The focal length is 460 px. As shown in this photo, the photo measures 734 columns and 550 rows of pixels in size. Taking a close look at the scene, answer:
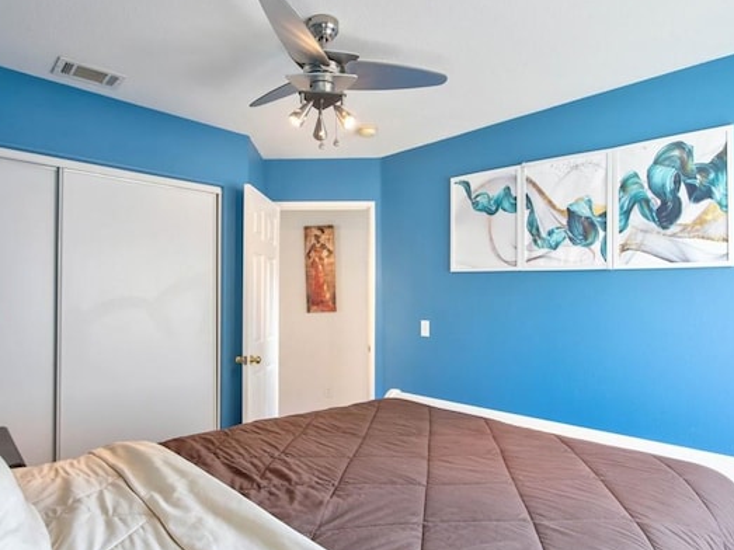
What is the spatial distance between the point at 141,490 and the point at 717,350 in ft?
7.76

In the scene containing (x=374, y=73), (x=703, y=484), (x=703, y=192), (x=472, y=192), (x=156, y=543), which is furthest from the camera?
(x=472, y=192)

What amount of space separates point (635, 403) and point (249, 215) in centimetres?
236

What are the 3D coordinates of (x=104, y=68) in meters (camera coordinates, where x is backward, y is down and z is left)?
(-2.10, -0.97, 1.23)

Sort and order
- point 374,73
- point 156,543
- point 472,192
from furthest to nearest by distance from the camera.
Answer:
point 472,192 > point 374,73 > point 156,543

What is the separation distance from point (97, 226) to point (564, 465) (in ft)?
7.90

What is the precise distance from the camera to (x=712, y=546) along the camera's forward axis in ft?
3.60

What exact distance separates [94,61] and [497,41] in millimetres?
1769

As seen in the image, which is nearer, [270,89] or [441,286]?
[270,89]

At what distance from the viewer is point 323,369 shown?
14.7ft

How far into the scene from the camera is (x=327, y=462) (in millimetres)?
1453

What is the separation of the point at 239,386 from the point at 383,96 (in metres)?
1.99

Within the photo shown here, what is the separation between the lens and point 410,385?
338 centimetres

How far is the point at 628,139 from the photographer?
2.43 meters

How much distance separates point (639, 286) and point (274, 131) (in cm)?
225

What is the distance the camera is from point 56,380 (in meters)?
2.21

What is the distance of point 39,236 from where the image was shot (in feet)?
7.17

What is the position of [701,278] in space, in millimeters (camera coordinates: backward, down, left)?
(-2200, 18, -1507)

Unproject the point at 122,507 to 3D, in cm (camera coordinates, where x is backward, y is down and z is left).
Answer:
(-102, 54, 57)

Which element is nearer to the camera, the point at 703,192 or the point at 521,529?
the point at 521,529

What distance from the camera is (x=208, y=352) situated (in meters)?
2.87

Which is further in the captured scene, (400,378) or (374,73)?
(400,378)

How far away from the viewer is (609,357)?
2462mm
